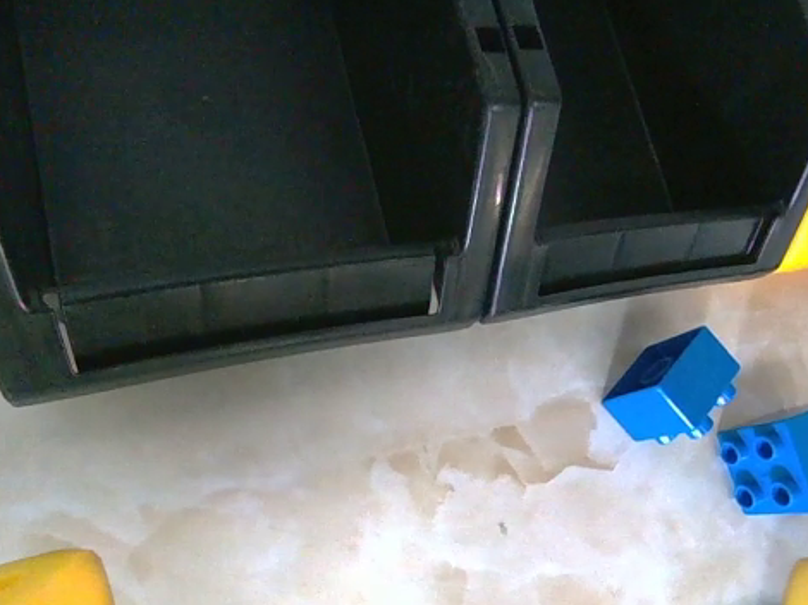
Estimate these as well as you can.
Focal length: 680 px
Prompt: On which side should I place a label so it sits over the end black bin at pixel 686,83, right or left? Return JSON.
Response: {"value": "right"}

Prompt: Which answer, left or right, is the mistaken side of the gripper where the blue brick at pixel 801,461 sits in the camera view? Return JSON.
Response: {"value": "left"}

